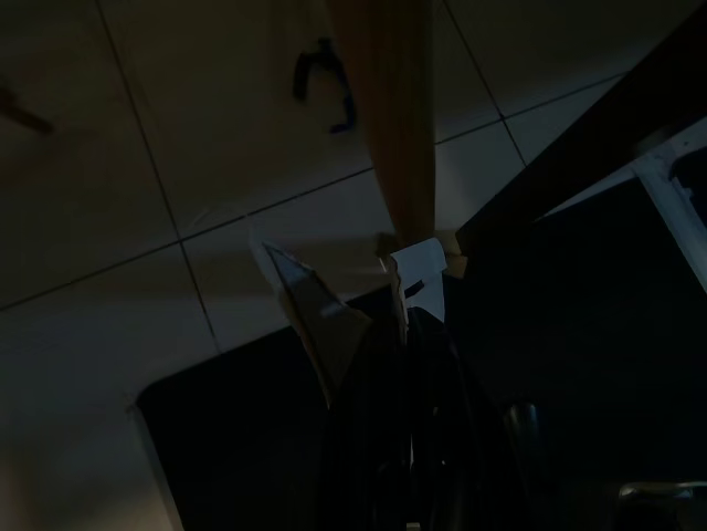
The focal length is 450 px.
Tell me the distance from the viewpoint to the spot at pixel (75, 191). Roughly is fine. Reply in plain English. The depth of the spot at pixel (75, 191) is 782 millimeters.
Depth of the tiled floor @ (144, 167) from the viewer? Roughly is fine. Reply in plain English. The tiled floor @ (144, 167) sits 786 millimeters from the camera.
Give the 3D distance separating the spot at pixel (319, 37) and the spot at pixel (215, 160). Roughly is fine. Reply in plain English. The spot at pixel (215, 160) lies at a distance from the spot at pixel (319, 37) of about 298 millimeters.
